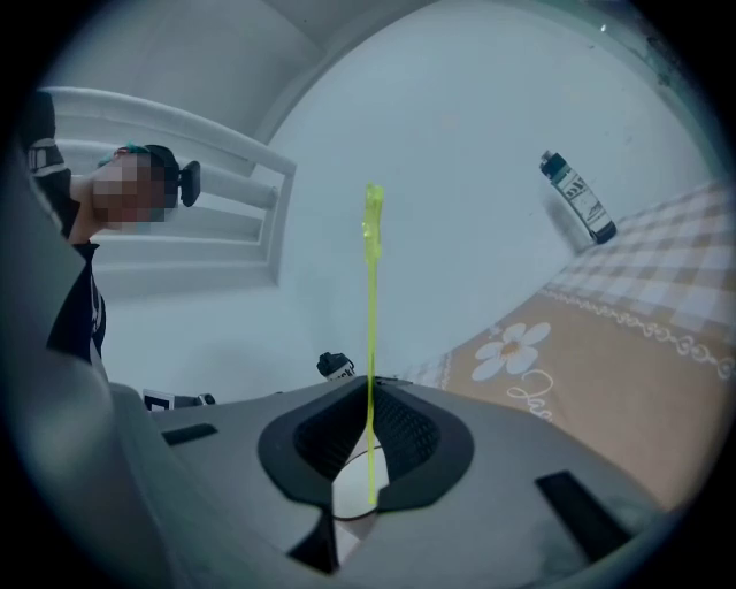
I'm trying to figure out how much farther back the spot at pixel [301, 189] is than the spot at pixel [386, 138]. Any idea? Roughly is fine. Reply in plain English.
The gap is 23 cm.

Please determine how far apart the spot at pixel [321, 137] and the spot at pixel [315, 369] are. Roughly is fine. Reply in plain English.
The distance is about 117 cm.

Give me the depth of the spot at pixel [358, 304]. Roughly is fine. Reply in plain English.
Somewhere near 66 cm.

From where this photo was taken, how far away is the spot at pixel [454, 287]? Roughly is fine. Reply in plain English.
Around 49 cm.

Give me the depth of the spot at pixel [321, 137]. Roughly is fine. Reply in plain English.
69 cm, roughly.

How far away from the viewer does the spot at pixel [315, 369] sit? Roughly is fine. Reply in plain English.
79 cm, roughly.

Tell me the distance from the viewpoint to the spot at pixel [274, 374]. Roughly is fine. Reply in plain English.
Somewhere near 65 cm.

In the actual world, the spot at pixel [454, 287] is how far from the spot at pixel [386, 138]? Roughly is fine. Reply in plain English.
That's roughly 61 cm.

